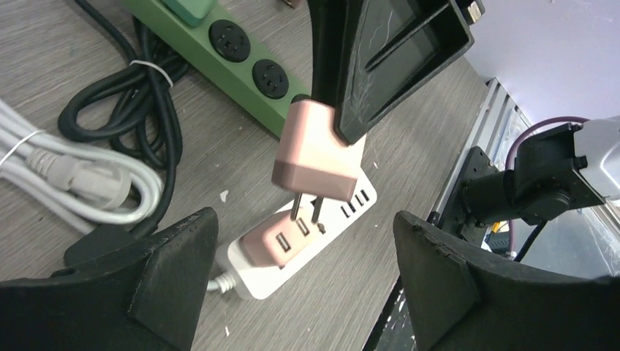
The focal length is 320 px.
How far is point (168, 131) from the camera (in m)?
0.234
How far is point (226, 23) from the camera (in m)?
0.256
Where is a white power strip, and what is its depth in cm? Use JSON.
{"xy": [259, 281], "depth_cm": 23.1}
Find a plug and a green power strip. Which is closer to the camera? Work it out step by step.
Plug: pixel (317, 164), depth ≈ 15.4 cm
Green power strip: pixel (229, 73), depth ≈ 25.5 cm
Depths: 15.4 < 25.5
Closer to the camera: plug
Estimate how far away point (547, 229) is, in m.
0.532
